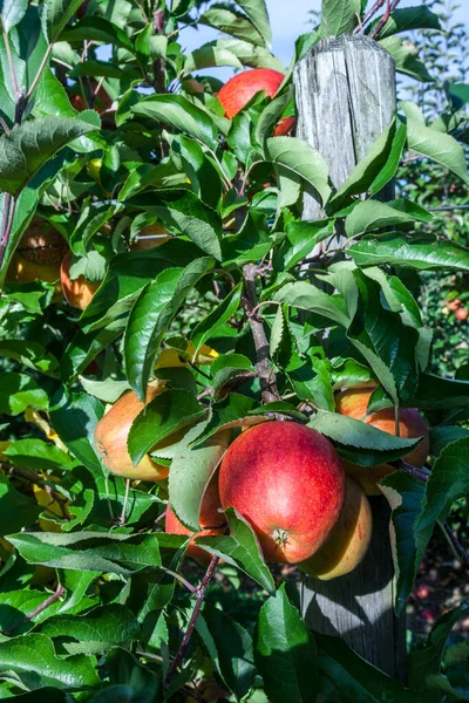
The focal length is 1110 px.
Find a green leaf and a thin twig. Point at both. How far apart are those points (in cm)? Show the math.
Green leaf: at (156, 319), depth ≈ 67.8 cm
Thin twig: at (258, 336), depth ≈ 74.2 cm
Offset in the image plane ≈ 6.5 cm
Depth offset = 74.2 - 67.8 = 6.4 cm
Distance = √(offset in the image plane² + depth offset²) = √(6.5² + 6.4²) = 9.1 cm
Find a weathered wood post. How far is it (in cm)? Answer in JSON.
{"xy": [345, 140], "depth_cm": 79.2}
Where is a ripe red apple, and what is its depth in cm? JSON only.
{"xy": [284, 487], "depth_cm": 64.8}
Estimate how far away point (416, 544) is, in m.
0.62
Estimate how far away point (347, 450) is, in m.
0.69
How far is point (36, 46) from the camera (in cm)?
74.5
